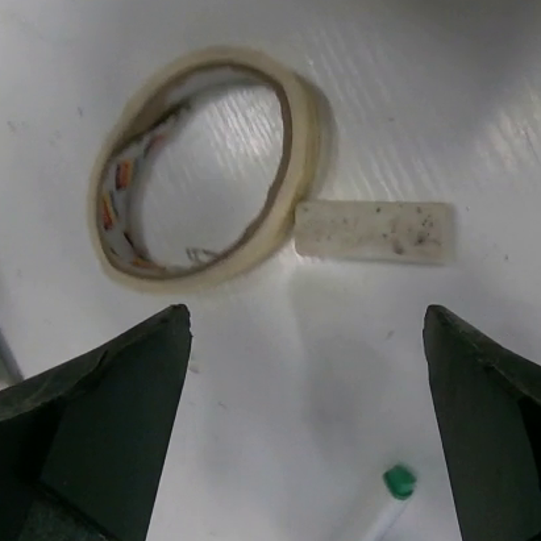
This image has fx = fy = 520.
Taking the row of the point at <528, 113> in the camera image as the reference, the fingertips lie below it.
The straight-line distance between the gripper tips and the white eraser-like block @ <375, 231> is 49 mm.
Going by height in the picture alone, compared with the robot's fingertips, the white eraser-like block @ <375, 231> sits higher.
